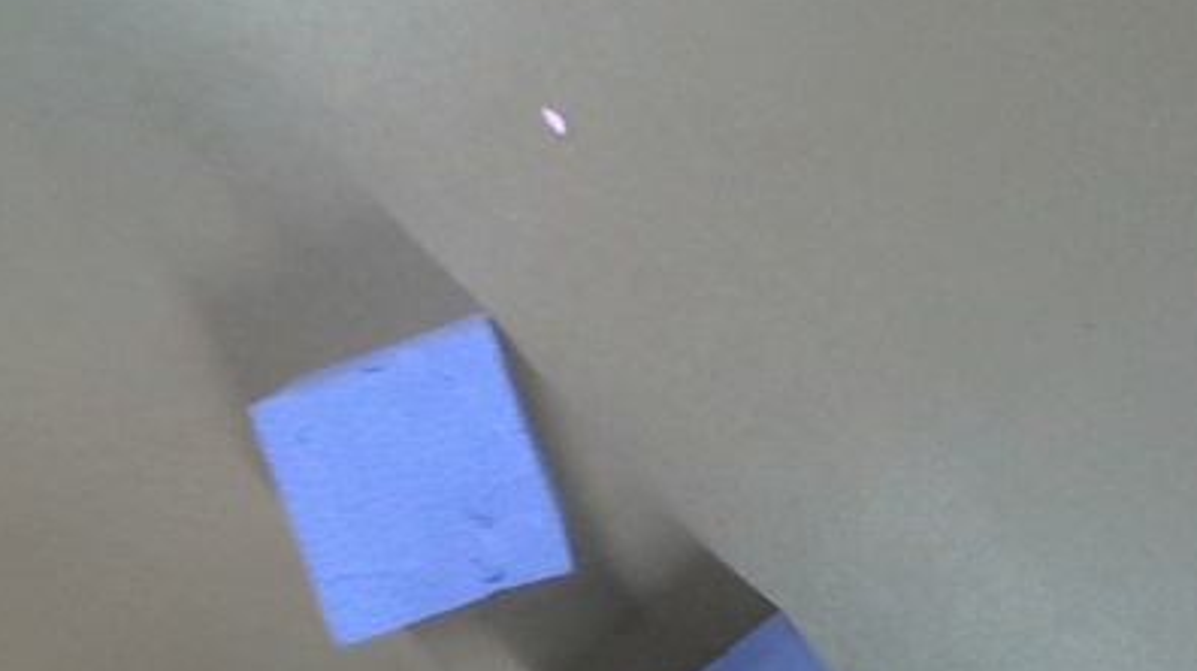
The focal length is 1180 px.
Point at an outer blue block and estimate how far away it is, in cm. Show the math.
Pixel: (403, 457)
Endpoints: (367, 357), (455, 605)
Size in the image = sqrt((455 - 367)**2 + (605 - 357)**2) = 263 px
Physical size ~ 6.1 cm
Distance = focal length * physical size / size in the image = 1180 * 6.1 / 263 = 27.4 cm
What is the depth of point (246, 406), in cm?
33.4
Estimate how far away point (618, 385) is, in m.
0.327
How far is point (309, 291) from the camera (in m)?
0.331
